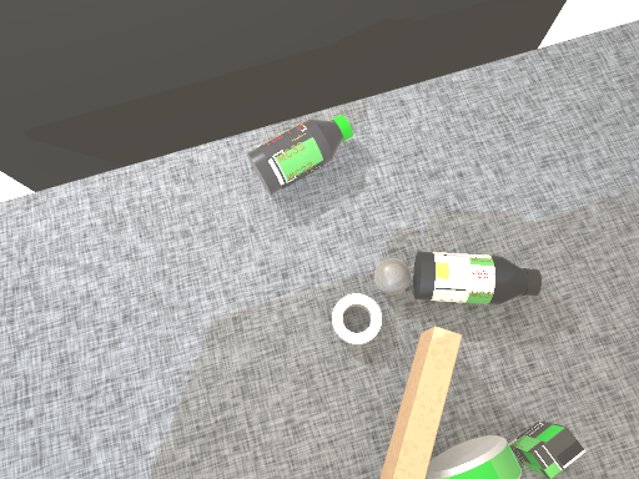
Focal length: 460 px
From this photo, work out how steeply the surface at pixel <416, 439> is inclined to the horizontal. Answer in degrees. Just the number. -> 0
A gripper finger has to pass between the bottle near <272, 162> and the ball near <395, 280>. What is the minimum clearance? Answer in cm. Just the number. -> 13.6
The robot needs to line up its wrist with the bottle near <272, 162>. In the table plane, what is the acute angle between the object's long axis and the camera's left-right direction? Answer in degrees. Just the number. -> 31
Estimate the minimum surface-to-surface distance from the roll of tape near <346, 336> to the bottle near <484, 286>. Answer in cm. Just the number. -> 4.1
